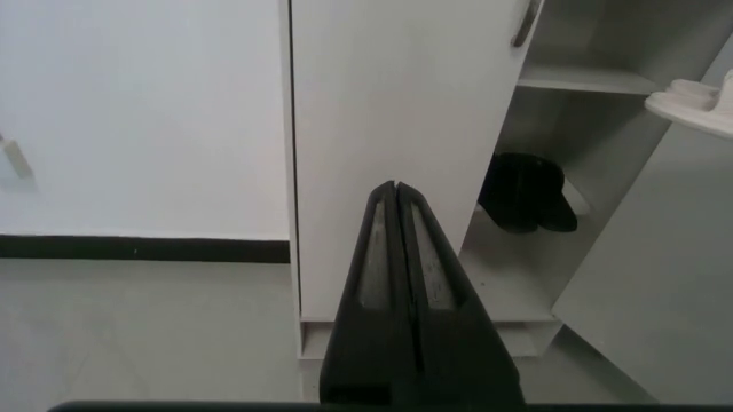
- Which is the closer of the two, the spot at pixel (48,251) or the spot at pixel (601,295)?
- the spot at pixel (601,295)
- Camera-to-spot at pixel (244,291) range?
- ~82.6 centimetres
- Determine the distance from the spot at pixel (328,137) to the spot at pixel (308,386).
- ~49.2 centimetres
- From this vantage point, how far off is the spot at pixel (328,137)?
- ~41.3 centimetres
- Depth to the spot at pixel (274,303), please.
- ~80.9 centimetres
